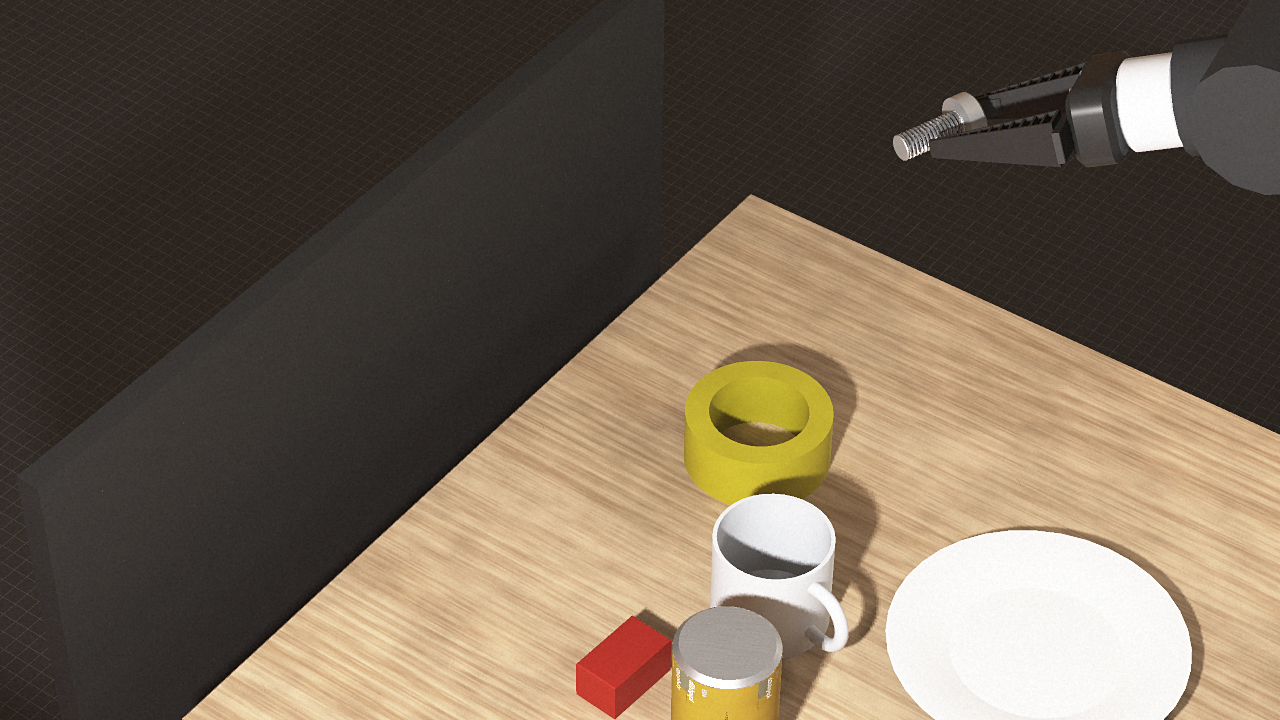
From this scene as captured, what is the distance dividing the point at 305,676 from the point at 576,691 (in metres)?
0.194

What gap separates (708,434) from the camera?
226.6 cm

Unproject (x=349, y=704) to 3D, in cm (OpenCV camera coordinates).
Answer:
(-20.5, 24.3, 213.2)

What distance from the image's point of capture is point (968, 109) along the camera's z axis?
213.6cm

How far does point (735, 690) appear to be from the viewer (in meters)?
2.007

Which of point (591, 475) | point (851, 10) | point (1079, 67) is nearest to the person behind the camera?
point (1079, 67)

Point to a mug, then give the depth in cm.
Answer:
[779, 569], 222.4 cm

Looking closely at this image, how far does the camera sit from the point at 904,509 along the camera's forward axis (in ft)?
7.471

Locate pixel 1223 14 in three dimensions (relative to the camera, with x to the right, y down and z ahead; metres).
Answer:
(0.831, -0.492, 4.308)

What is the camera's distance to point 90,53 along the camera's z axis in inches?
166.10

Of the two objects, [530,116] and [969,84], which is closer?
[530,116]

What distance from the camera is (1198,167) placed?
4.055m

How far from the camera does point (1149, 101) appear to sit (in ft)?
6.729

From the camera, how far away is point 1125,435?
233.8cm

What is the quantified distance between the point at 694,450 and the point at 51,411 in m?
1.606

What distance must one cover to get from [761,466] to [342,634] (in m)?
0.333

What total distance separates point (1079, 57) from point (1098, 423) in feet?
6.428

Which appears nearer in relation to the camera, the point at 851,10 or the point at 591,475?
the point at 591,475
